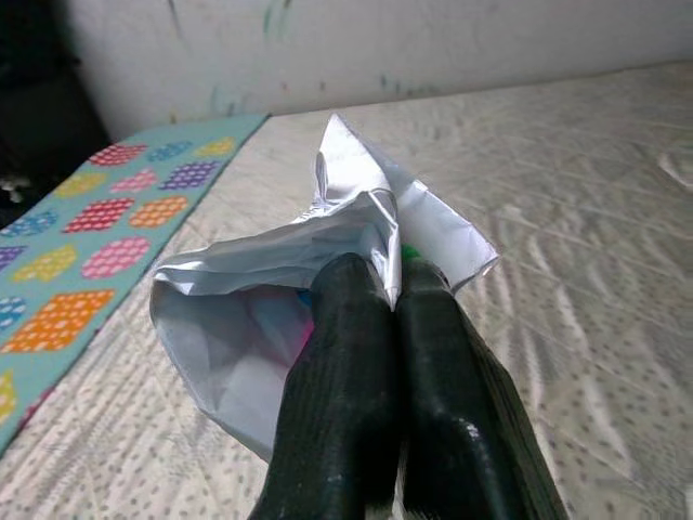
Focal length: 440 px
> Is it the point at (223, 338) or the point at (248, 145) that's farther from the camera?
The point at (248, 145)
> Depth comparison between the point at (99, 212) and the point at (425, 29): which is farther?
The point at (425, 29)
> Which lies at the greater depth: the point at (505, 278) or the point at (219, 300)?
The point at (505, 278)
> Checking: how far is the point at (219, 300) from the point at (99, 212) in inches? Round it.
Approximately 40 in
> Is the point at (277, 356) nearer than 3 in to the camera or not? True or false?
False
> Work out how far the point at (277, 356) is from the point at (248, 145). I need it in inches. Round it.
Approximately 44 in
